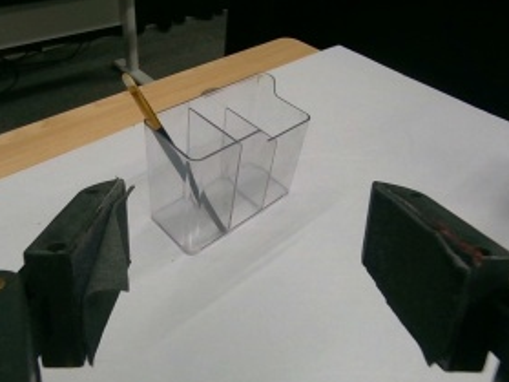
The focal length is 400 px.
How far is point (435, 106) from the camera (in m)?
0.522
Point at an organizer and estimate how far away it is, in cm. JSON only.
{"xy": [228, 178], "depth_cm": 29.1}
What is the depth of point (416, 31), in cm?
84.2
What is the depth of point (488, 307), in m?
0.067
